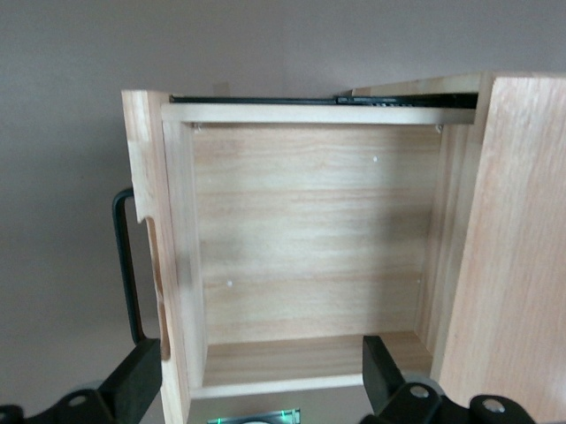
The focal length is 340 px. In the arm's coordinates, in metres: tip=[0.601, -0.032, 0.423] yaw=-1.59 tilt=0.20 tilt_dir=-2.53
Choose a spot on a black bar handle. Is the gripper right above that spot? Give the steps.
Black bar handle: at (128, 264)
Spot straight below the gripper: (248, 203)
Offset right in the image ≈ -0.112 m
Offset up in the image ≈ -0.037 m
Image right, in the arm's axes = (cos(yaw), sin(yaw)) = (cos(-1.59), sin(-1.59)) = (-0.019, -1.000)
Image up, in the arm's axes = (-sin(yaw), cos(yaw)) = (1.000, -0.019)
Move = offset right × image right + offset up × image up = -0.112 × (-0.019, -1.000) + (-0.037) × (1.000, -0.019) = (-0.035, 0.113) m
Target = tip + move = (0.601, -0.032) + (-0.035, 0.113) = (0.566, 0.081) m
Distance to move = √((-0.035)² + 0.113²) = 0.118 m
Lined up (within 0.02 m)? 0.118 ≥ 0.02, so no
